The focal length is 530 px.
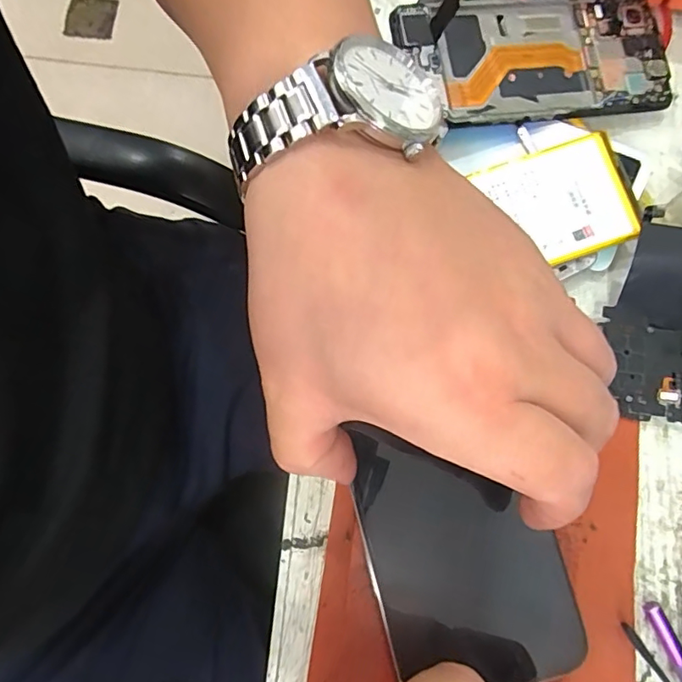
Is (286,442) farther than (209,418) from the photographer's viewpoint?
No

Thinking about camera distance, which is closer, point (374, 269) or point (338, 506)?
point (374, 269)

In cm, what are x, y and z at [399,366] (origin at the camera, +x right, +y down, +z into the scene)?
(1.7, 0.7, 14.5)

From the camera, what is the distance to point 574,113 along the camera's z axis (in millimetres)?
289

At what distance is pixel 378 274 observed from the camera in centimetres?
14.7

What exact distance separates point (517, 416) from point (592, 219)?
0.556ft

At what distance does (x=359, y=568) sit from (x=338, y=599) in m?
0.032

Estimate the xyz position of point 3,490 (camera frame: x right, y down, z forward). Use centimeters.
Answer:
(-15.4, 7.0, 25.1)

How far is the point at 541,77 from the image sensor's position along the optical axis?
292 millimetres

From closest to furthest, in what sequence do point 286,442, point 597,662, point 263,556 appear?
point 286,442
point 597,662
point 263,556

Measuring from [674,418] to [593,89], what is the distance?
184 mm

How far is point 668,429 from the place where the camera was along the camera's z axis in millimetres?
264

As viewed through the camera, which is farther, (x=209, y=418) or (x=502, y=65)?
(x=209, y=418)

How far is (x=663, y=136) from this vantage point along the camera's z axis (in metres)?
0.302

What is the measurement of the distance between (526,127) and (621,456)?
0.181 meters

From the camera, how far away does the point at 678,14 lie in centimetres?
31.9

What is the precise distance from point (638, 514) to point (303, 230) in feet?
0.740

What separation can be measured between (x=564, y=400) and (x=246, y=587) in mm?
431

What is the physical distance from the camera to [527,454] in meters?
0.148

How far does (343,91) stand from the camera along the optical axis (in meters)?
0.151

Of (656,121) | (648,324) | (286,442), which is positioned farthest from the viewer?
(656,121)

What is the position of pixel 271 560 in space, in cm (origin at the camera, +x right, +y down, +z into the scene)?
(-6.6, 21.5, 51.7)

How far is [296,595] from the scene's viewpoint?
0.829 feet
